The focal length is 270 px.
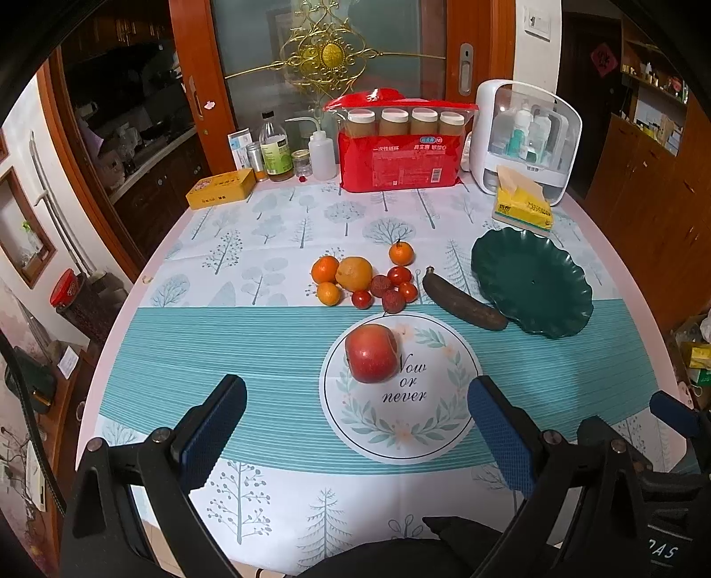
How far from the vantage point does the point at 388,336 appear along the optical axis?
0.301 m

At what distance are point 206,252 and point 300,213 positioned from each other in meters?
0.214

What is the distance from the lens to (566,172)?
0.455 m

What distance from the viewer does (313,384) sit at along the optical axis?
32.2 cm

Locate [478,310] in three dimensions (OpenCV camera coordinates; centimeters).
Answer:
(16.7, 1.2, 34.0)

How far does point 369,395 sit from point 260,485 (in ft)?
0.556

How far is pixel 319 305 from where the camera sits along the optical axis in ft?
1.302

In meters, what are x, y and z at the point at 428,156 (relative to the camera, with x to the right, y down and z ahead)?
(0.161, -0.314, 0.518)

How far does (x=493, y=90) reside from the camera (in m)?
0.381

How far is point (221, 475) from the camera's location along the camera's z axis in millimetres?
248

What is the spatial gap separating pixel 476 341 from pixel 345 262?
0.213 metres

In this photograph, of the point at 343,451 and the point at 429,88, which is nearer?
the point at 343,451

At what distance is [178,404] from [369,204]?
514 millimetres

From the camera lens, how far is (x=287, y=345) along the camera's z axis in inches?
14.12

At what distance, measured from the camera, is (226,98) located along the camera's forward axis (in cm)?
54.6

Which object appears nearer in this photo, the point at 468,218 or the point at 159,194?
the point at 468,218

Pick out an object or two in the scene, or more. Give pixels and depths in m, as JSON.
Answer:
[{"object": "empty green plate", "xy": [533, 285], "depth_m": 0.386}, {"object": "red apple", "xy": [371, 352], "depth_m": 0.282}, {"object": "blackened banana", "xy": [462, 303], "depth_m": 0.348}, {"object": "round mat", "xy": [402, 423], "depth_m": 0.285}]

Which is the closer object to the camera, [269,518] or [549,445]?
[549,445]
